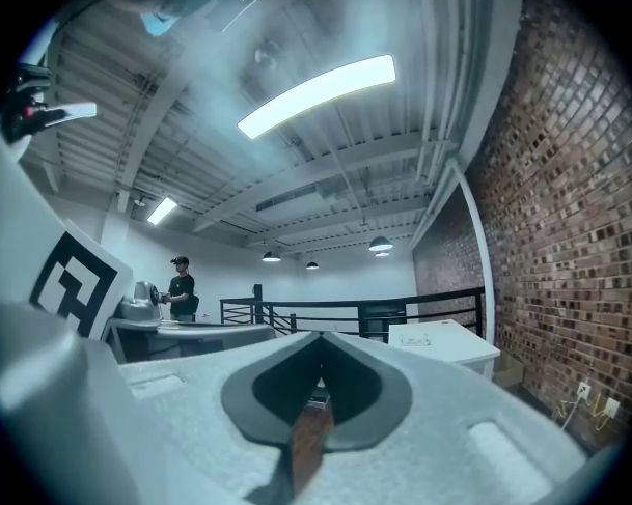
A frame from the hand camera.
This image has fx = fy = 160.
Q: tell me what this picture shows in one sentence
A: a gripper's view of a large white room with a brick wall on the right, a black railing, and a person in a dark cap and shirt standing in the background.
Q: Tell me how far it is between the spot seen at [416, 339] and the table seen at [445, 349]. (in m)
A: 0.24 m
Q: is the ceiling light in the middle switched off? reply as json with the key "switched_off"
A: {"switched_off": false}
Q: How far back from the lens is the spot seen at [416, 339]? (in m)
A: 0.88 m
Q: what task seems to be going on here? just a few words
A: gripping a brownish object
Q: Find the difference in distance from the camera, the person seen at [182, 290] versus the table seen at [445, 349]. (in m)
A: 1.12 m
